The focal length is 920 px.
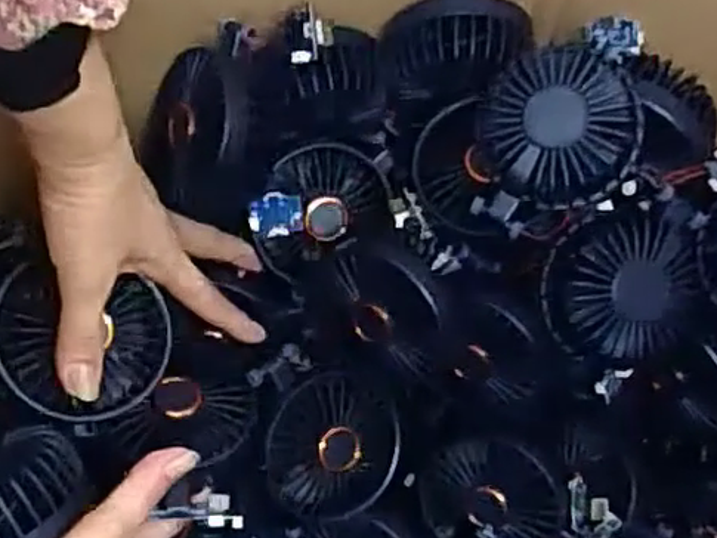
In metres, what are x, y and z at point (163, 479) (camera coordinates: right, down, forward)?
(-0.095, 0.102, 0.436)

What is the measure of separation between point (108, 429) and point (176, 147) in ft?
0.52

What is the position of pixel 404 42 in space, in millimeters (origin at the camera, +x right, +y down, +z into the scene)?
(27, -132, 551)

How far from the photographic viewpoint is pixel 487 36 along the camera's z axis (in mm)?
537

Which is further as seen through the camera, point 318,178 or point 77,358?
point 318,178

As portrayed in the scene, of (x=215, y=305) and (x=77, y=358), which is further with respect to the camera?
(x=215, y=305)

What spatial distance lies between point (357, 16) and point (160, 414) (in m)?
0.25

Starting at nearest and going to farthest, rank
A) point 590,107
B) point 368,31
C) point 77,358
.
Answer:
point 77,358
point 590,107
point 368,31

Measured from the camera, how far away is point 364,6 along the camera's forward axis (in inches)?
21.11

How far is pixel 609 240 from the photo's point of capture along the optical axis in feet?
1.61

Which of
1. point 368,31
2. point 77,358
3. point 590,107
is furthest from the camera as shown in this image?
point 368,31

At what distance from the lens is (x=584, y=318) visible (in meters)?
0.50

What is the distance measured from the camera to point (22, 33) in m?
0.32

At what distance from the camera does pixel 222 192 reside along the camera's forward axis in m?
0.55

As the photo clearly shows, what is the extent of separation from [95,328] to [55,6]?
0.512 feet

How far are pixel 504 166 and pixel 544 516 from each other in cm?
20.9

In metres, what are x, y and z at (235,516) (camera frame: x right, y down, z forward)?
(-0.071, 0.143, 0.519)

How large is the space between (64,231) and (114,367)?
0.09m

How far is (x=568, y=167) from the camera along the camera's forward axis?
1.590ft

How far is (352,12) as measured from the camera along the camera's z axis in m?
0.54

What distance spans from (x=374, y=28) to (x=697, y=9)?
0.577 ft

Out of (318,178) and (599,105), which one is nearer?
(599,105)

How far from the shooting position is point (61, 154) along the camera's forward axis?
40.2 centimetres
